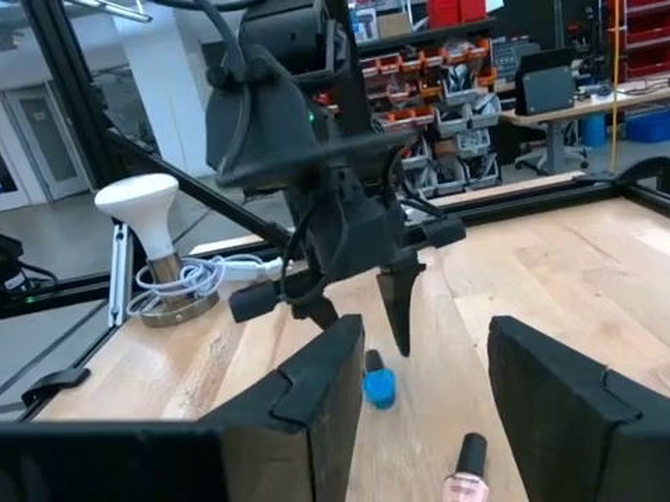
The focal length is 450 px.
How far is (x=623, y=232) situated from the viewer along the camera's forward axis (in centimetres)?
52.7

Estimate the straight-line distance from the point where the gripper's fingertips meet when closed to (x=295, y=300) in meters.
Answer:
0.215

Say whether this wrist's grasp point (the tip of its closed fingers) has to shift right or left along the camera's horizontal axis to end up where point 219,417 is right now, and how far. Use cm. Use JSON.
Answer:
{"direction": "left", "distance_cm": 3.6}

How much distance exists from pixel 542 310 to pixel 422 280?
0.153 m

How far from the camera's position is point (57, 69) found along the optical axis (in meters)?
0.604

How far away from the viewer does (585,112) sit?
78.32 inches

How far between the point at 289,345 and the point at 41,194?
589.2 cm

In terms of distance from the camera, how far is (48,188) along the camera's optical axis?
5351mm

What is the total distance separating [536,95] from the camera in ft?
6.678

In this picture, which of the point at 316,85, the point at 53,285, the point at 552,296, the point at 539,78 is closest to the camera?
the point at 316,85

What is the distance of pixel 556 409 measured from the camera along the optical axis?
6.9 cm

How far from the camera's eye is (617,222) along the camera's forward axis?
0.556 m

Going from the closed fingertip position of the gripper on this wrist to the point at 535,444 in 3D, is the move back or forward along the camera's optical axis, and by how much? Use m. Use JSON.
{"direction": "back", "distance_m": 0.030}

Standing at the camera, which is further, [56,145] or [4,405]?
[56,145]

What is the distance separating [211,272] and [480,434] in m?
0.424

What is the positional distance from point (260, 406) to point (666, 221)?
0.633 m

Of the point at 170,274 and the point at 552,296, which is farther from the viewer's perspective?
the point at 170,274

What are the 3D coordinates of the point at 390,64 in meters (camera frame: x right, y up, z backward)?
(0.261, 0.867, -2.088)

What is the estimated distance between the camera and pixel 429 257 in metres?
0.589

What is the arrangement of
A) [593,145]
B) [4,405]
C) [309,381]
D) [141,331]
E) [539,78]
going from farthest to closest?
[593,145], [4,405], [539,78], [141,331], [309,381]

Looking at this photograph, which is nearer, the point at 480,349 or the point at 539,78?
the point at 480,349

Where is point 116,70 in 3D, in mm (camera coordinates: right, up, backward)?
(-2229, 1860, -4869)

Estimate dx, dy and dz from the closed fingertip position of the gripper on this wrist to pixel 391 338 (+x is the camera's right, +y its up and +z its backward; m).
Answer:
(0.034, -0.065, -0.324)

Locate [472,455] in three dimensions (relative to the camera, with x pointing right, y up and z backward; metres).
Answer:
(0.083, -0.123, -0.263)

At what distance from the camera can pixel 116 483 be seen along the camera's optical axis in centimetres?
3.9

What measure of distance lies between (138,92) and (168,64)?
44.9 centimetres

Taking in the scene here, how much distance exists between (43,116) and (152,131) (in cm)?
126.2
